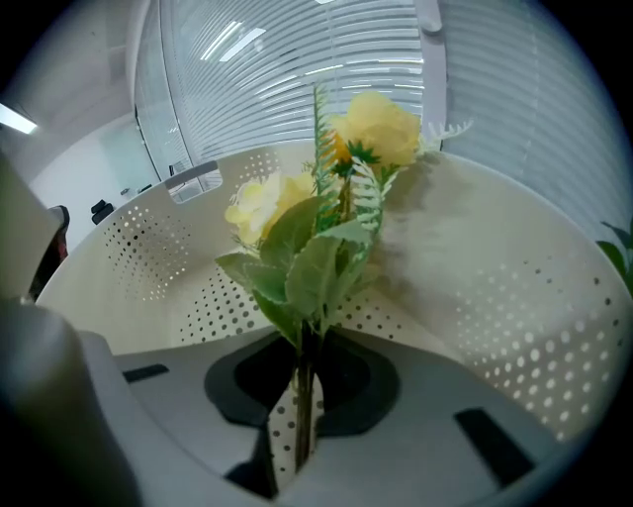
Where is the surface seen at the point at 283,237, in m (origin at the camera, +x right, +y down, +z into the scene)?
(-0.018, -0.009, 0.088)

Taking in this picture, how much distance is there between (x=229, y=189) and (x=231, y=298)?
146mm

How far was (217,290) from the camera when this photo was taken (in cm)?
17.8

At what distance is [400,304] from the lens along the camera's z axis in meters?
0.138

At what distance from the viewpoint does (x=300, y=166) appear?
164 mm

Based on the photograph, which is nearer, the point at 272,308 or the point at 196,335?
the point at 272,308

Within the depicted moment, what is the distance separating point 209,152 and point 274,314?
80.6 centimetres

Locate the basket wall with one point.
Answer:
(484, 288)

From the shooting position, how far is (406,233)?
10.0cm

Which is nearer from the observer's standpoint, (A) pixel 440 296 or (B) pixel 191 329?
(A) pixel 440 296

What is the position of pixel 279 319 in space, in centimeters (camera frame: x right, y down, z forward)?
(-2.0, 4.0, 8.3)

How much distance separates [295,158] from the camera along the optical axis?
0.161m

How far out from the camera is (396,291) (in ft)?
0.445

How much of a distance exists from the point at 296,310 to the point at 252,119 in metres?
0.487

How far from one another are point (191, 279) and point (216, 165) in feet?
0.559

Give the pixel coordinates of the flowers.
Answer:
(340,163)

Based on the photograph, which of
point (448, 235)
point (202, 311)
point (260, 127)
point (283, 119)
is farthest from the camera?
point (260, 127)

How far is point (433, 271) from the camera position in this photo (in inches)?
3.71

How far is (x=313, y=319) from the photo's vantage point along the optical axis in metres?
0.085
